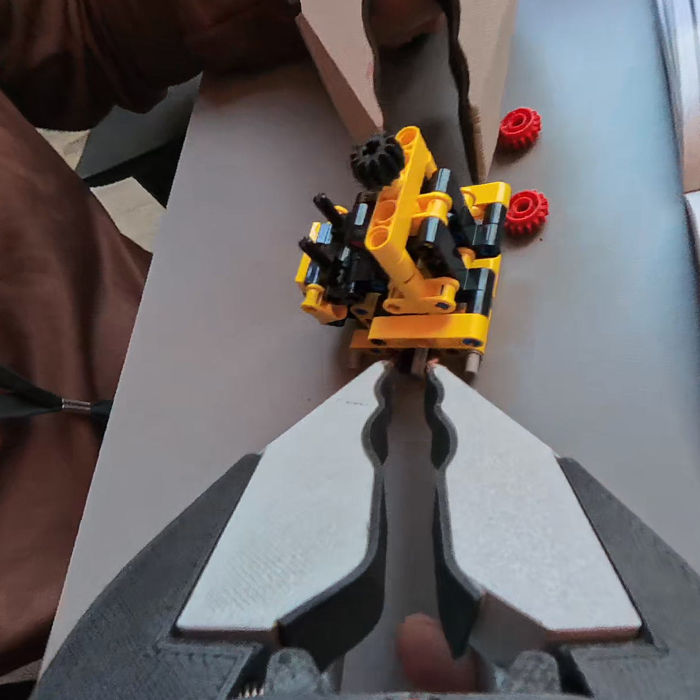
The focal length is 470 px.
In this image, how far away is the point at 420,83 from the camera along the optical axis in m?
0.25

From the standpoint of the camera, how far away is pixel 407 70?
0.854 feet

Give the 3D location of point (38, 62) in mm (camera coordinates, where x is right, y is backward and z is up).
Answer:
(-201, -371, 186)

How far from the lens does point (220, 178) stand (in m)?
0.31

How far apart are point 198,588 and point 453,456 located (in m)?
0.05

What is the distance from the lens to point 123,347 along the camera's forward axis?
0.35 meters

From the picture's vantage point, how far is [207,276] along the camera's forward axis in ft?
0.89

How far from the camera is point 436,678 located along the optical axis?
0.393 ft

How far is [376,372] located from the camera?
0.411ft

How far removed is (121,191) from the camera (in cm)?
204.6

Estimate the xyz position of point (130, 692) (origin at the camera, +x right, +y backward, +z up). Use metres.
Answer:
(-0.026, -0.056, -0.042)

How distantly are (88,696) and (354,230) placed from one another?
0.395ft

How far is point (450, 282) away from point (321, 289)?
4.4 cm

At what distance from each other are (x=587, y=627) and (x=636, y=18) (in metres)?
0.24

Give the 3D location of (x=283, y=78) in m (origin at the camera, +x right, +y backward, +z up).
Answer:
(-0.037, -0.322, 0.164)

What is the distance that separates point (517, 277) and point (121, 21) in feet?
1.09

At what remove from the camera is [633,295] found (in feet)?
0.48
